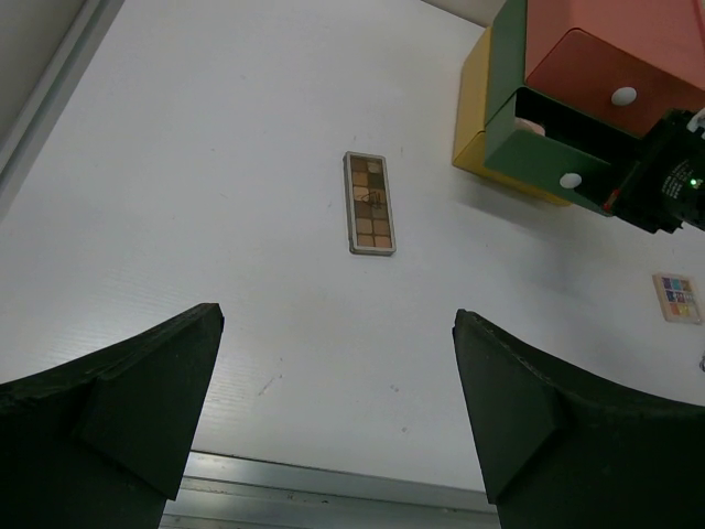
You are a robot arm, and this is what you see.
By how much should the gripper move forward to bring its tips level with the brown palette @ (370, 203)? Round it. 30 centimeters
